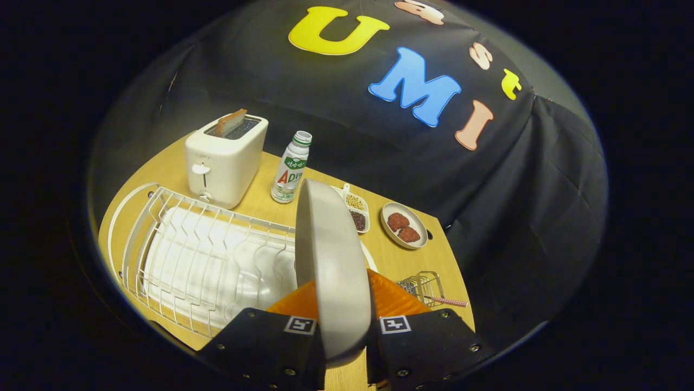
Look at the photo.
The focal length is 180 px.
Prompt: Work out how far the grey-white plate at (331, 260) is from the camera's viewpoint.
Response: About 8.1 cm.

Prompt: What is the depth value of the plastic bottle at (291, 168)?
Response: About 34.7 cm.

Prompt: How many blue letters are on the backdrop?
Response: There is one blue letter on the backdrop.

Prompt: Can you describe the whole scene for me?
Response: A gripper with orange fingers is holding up a pale plate over a light wooden table. On the table are a toaster with bread in it, a bottle, a white wire dish rack and some small dishes of food. Behind it hangs a black cloth decorated with colourful letters.

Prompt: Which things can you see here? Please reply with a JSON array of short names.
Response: ["toaster", "bread", "bottle", "dish rack", "plate held by gripper", "divided dish with food", "round dish with reddish-brown patties", "wire basket", "colourful letters", "black cloth backdrop", "table", "gripper"]

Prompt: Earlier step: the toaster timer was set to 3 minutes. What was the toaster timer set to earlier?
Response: The toaster timer was set to 3 minutes.

Prompt: Need depth of the wooden table at (401, 260) from the camera.
Response: About 44.9 cm.

Prompt: Estimate depth: the white toaster at (225, 160).
Response: About 23.3 cm.

